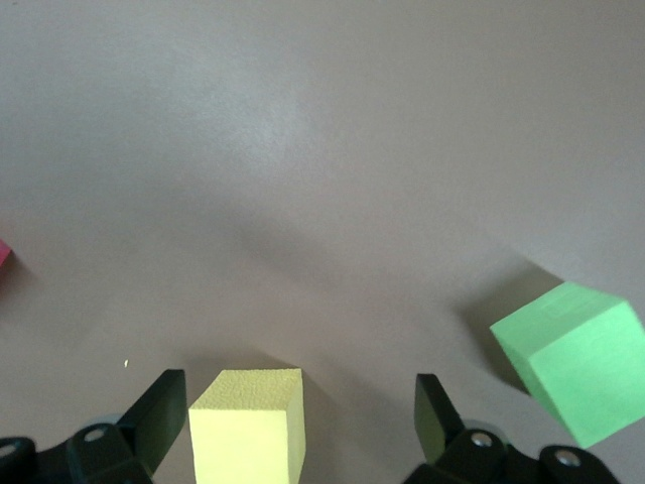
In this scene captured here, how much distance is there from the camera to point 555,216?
0.856 ft

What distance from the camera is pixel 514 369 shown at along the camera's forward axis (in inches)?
10.72

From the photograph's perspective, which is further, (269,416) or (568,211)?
(568,211)

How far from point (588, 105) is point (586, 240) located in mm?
89

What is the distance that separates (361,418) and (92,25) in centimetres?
34.7

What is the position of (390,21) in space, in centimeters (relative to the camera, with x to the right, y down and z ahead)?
(4.4, -15.1, 26.0)

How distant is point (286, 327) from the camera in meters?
0.285

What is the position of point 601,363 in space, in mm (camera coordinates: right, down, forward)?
(148, 63, 207)

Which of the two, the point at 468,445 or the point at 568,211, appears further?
the point at 568,211

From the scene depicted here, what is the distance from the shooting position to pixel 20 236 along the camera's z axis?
0.984ft

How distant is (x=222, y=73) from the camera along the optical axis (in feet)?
0.900

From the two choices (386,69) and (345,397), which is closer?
(386,69)

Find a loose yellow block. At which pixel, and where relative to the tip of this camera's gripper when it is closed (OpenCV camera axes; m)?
(246, 424), offset (-0.037, 0.043, 0.066)

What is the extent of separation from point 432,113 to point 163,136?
19.1 cm

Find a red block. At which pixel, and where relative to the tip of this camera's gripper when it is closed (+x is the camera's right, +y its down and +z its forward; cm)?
(5, 252), offset (-23.6, -5.7, 13.4)

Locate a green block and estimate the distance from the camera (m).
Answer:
(571, 358), 0.209 m

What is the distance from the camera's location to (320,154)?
0.272m

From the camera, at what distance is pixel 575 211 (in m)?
0.259

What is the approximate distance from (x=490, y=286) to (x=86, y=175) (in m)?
0.305

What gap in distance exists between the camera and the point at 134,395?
0.990ft
